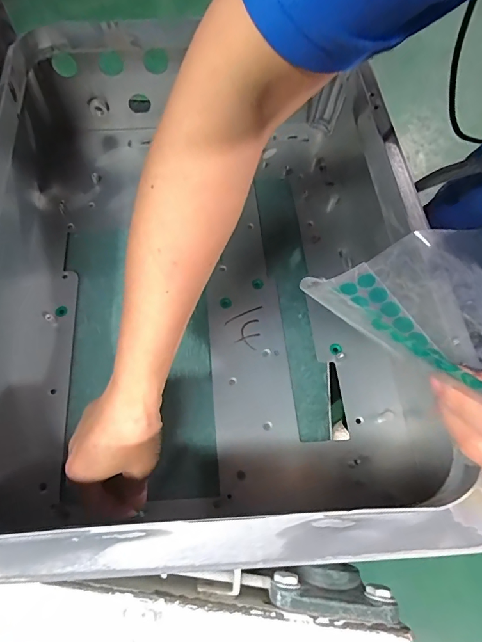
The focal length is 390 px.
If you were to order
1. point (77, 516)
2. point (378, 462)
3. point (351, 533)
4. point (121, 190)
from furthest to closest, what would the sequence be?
point (121, 190) → point (378, 462) → point (77, 516) → point (351, 533)

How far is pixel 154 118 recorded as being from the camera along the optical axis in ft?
1.541

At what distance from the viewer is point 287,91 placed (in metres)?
0.219

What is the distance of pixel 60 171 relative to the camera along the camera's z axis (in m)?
0.439

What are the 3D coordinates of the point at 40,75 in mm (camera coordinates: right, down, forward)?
(-217, -261, 397)

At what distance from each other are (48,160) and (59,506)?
1.214ft

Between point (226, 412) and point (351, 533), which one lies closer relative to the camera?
point (351, 533)

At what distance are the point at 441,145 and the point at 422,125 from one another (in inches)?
4.28

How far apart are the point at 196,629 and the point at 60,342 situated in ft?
0.845

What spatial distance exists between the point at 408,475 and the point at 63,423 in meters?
0.295

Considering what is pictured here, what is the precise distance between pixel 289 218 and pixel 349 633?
36.6cm

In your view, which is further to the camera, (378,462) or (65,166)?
(65,166)

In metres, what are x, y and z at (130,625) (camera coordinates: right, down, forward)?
(-0.079, 0.214, 0.266)

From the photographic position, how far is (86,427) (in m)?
0.261

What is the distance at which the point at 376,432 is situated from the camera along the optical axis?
34.9 cm

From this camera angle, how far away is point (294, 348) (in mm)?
374

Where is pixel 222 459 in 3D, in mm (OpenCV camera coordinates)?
(-18, 117, 328)

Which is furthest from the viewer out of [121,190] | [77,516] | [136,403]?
[121,190]

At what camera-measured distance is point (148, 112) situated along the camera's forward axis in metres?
0.463

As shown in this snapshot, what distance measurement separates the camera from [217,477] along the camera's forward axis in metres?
0.321

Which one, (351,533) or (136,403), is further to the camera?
(136,403)

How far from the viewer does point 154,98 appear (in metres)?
0.454

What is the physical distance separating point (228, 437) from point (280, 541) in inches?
5.17
